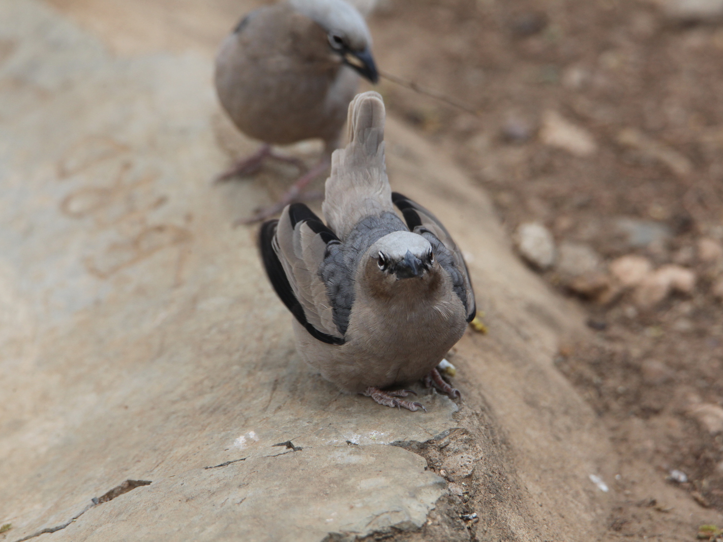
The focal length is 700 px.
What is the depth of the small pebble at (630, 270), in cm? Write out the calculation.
Endpoints: (620, 283), (647, 258)
True span ~ 30.7 cm
Apparent span = sqrt((647 - 620)**2 + (283 - 258)**2) = 37 px
Distance = focal length * true span / apparent span = 700 * 30.7 / 37 = 580.8 cm
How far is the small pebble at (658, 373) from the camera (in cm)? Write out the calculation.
Endpoints: (640, 371), (672, 371)
True span ~ 23.0 cm
Apparent span = 672 - 640 = 32 px
Distance = focal length * true span / apparent span = 700 * 23.0 / 32 = 503.1 cm
